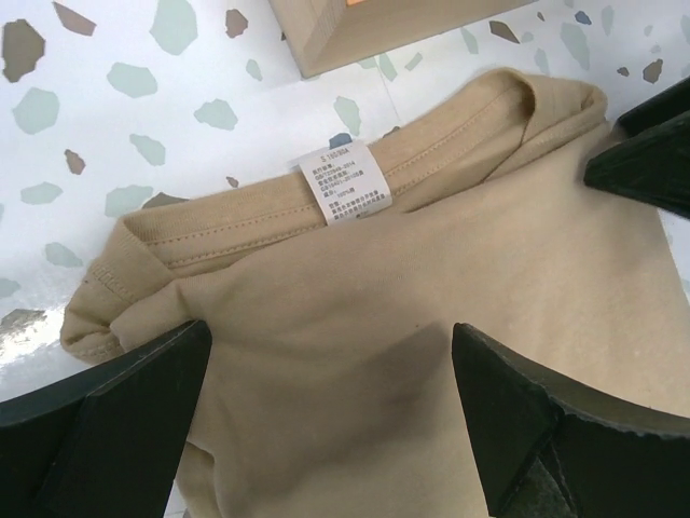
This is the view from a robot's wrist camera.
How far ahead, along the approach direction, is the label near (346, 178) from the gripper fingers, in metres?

Around 0.055 metres.

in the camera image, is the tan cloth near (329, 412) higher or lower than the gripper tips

Lower.

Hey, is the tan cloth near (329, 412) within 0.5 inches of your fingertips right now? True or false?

False.

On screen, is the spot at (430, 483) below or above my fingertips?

Below.

